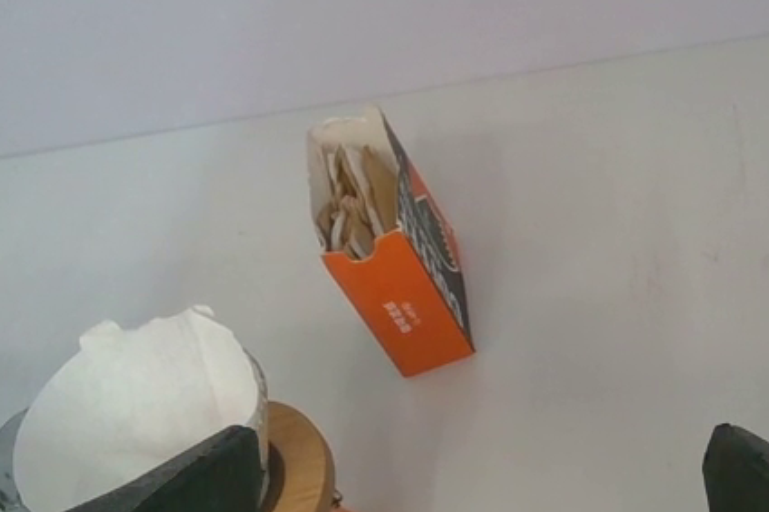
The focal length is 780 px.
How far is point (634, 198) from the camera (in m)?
0.601
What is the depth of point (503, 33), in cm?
70.9
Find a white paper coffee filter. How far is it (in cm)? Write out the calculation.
Location: (156, 386)
Edges: (15, 450), (239, 343)
Size in pixels = sqrt((239 - 15)**2 + (450 - 343)**2) = 248 px
Physical size ~ 9.6 cm
Distance = focal length * physical size / size in pixels = 780 * 9.6 / 248 = 30.2 cm
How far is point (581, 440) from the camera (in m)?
0.485
